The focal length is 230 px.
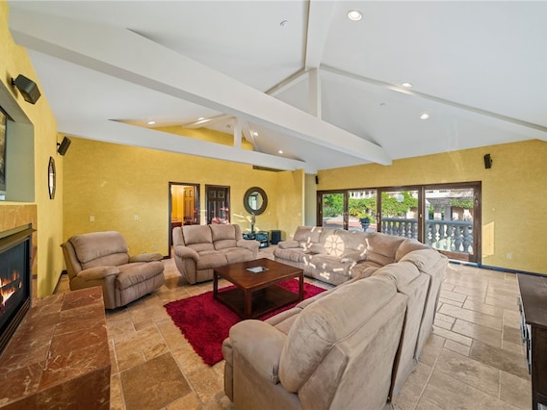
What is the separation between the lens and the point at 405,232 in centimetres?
614

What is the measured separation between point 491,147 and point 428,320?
4741 mm

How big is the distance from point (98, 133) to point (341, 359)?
4.85 m

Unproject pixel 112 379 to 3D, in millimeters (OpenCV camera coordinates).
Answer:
(-1282, 1396, 1857)

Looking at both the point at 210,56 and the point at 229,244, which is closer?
the point at 210,56

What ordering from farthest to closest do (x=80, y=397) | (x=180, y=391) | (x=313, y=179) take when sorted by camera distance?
(x=313, y=179)
(x=180, y=391)
(x=80, y=397)

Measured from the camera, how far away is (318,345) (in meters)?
0.95

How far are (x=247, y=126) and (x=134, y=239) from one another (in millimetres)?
4138

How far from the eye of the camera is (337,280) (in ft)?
12.3

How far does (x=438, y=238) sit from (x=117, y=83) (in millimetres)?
7067

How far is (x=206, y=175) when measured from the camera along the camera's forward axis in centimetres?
683

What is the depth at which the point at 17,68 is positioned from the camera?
6.34 ft

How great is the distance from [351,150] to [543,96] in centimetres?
259

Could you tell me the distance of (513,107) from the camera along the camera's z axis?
3.02 metres

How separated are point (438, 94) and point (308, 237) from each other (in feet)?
11.3

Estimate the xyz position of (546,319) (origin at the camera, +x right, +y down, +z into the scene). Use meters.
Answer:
(1.85, 0.77, 1.46)

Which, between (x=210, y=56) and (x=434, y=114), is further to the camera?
(x=434, y=114)

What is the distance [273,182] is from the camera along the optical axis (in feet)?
27.7

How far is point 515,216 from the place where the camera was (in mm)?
4378

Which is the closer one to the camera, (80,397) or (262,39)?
(80,397)

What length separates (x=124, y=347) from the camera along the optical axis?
2262 mm

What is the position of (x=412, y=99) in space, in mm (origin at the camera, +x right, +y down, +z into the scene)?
(2135, -1613, 3372)

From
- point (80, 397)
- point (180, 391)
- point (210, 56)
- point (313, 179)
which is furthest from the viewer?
point (313, 179)
